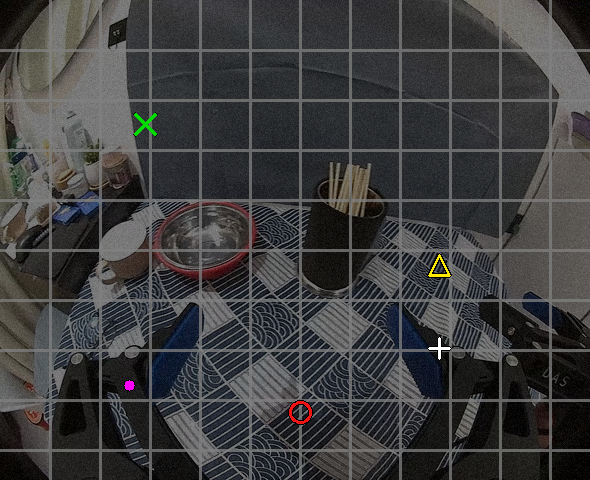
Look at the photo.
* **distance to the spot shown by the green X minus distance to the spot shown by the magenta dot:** 34 cm
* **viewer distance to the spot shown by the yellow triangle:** 46 cm
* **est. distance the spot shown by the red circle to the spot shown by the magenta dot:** 26 cm
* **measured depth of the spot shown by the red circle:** 23 cm
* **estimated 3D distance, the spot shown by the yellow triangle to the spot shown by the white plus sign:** 48 cm
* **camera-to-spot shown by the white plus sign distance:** 7 cm
